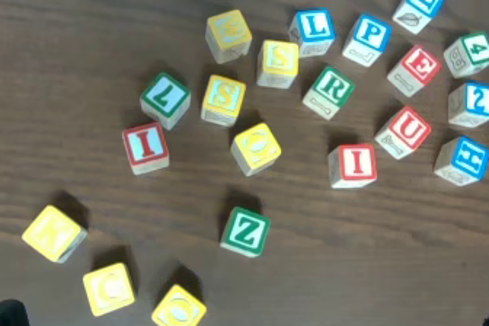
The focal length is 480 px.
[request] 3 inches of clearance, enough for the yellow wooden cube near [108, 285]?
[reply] yes
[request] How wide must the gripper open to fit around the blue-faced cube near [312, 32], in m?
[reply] 0.038 metres
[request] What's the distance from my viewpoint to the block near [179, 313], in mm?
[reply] 339 millimetres
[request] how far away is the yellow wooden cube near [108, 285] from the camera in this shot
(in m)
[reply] 0.335 metres
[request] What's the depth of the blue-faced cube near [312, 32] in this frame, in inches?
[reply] 16.2 inches
